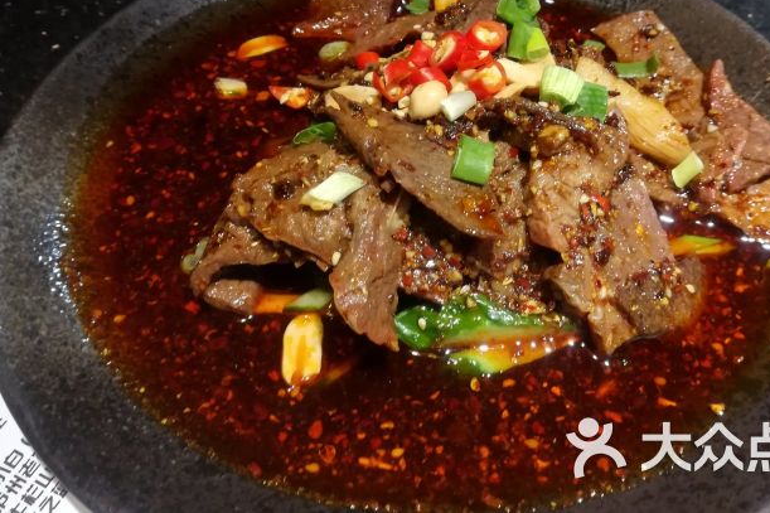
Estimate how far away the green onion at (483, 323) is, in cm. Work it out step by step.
Opposite edges: (398, 340), (563, 319)
True span ≈ 4.6 cm
Span in pixels = √((563 - 398)² + (340 - 319)²) = 166 px
Focal length ≈ 660 px
Distance from the camera = focal length × true span / span in pixels = 660 × 4.6 / 166 = 18.3 cm
